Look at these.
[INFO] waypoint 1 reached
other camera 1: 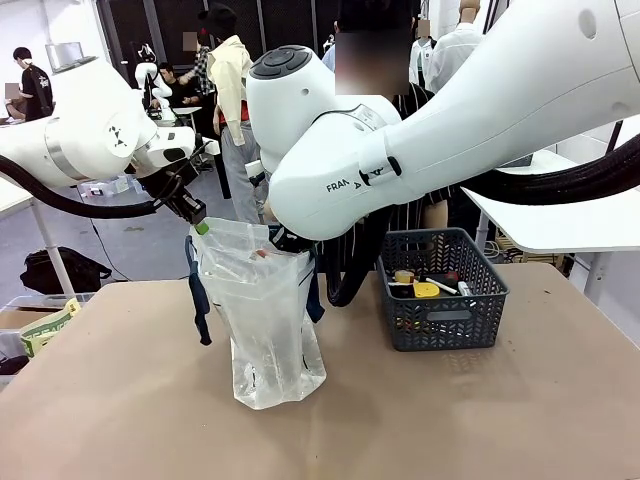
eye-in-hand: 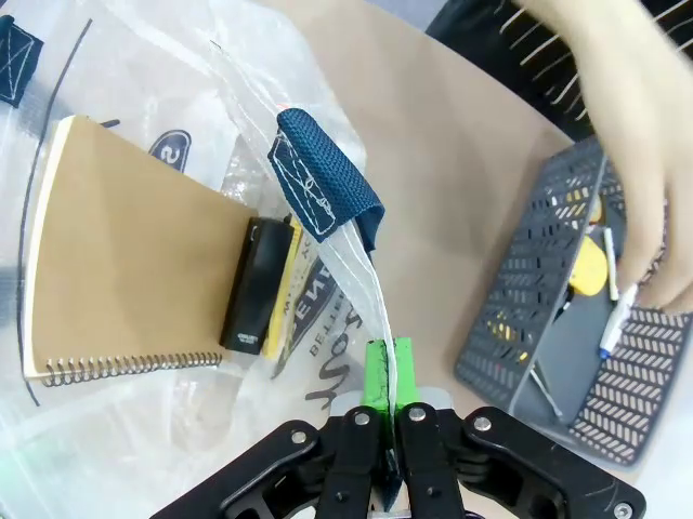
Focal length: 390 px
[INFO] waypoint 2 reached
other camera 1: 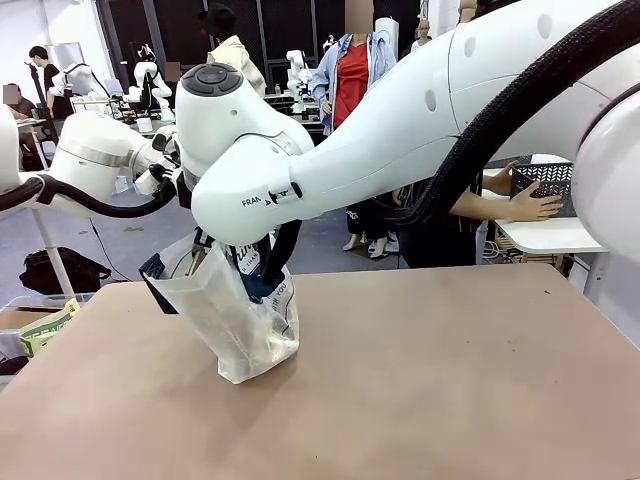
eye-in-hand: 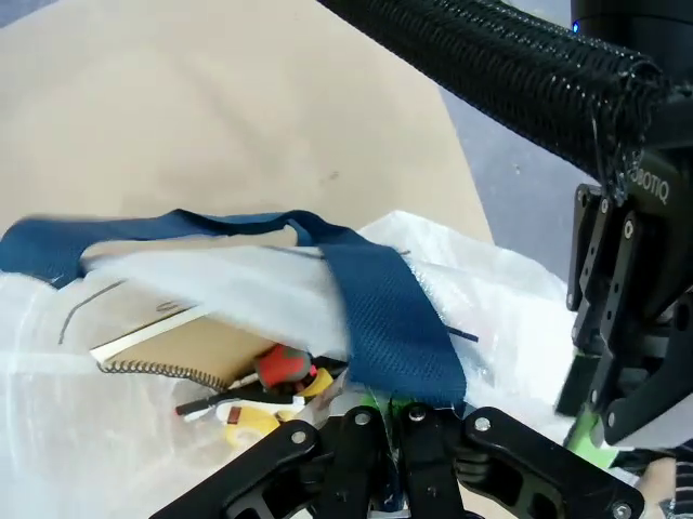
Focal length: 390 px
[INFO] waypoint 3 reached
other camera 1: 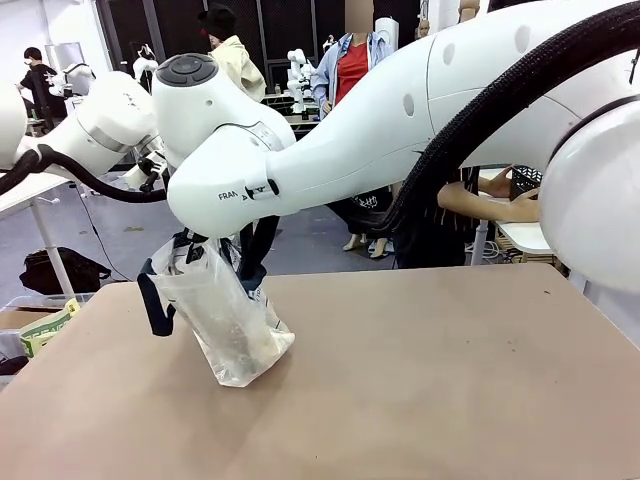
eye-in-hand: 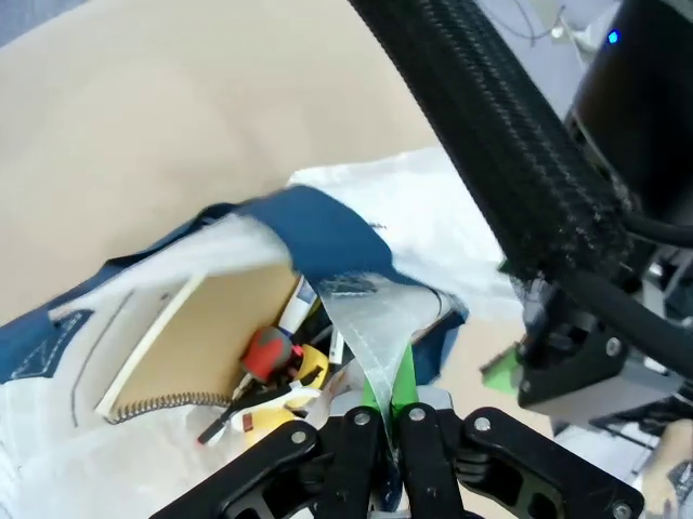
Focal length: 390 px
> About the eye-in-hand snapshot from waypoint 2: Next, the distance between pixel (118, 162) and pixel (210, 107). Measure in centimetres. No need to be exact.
About 11 cm, straight-line.
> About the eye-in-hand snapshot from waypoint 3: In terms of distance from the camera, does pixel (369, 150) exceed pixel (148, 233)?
Yes.
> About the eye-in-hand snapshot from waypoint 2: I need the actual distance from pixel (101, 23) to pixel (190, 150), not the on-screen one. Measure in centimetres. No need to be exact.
Approximately 20 cm.
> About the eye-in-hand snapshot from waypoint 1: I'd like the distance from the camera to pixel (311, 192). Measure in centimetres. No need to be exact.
The depth is 15 cm.
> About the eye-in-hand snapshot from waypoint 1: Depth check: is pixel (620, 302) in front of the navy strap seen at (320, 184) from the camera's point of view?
No.
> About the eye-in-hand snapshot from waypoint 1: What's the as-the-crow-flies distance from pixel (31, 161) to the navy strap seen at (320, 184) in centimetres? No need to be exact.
My estimate is 40 cm.
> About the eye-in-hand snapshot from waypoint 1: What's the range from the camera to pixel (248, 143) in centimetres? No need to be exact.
The camera is 36 cm from pixel (248, 143).
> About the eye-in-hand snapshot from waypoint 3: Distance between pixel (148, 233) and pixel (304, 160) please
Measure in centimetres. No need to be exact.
About 17 cm apart.
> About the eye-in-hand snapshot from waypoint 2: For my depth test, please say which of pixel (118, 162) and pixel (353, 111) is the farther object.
It would be pixel (353, 111).
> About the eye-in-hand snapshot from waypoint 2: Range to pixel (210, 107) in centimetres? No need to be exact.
Around 36 cm.
